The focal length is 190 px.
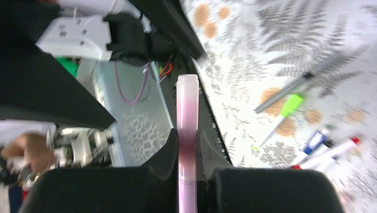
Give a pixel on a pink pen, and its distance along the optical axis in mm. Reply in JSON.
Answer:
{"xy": [187, 102], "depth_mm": 129}

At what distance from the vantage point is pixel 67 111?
0.127m

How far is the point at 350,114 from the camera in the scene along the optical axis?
8.71 inches

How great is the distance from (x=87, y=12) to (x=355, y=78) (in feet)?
2.221

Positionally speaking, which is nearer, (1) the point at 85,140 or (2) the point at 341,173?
(2) the point at 341,173

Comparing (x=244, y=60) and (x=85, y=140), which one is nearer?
(x=244, y=60)

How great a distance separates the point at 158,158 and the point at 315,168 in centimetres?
24.1

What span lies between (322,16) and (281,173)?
276 mm

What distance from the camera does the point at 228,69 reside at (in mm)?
338

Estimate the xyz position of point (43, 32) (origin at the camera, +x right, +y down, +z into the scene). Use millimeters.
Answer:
(-99, -52, 129)

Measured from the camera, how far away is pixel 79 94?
142 mm

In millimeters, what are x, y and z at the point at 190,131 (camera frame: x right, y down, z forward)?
(0, 16, 132)

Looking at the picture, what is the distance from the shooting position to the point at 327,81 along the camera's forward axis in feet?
0.769

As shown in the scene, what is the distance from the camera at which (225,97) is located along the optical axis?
0.346 metres

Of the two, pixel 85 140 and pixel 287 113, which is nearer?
pixel 287 113

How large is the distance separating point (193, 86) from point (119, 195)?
103 mm

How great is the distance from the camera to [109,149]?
787 mm

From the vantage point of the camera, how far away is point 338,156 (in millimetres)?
232
